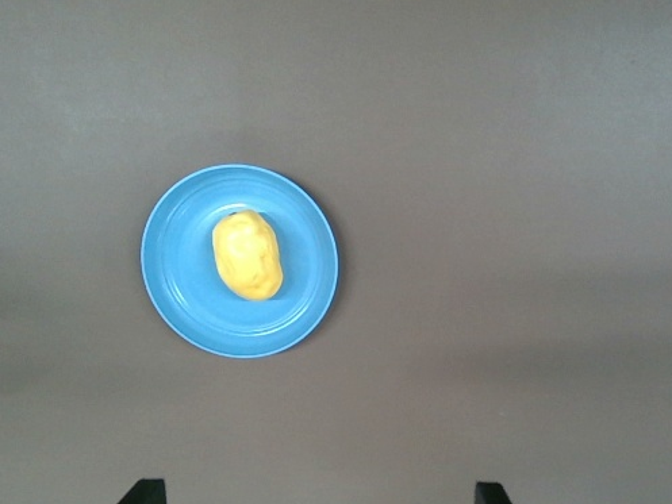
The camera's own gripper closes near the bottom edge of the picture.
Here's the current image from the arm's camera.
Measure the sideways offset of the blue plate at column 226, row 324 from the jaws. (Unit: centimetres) Left: 12.8cm
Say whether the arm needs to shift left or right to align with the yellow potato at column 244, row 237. Left
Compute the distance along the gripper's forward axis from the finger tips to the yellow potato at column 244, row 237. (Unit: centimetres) ~34.3cm
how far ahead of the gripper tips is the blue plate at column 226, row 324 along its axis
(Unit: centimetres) ~39.7cm
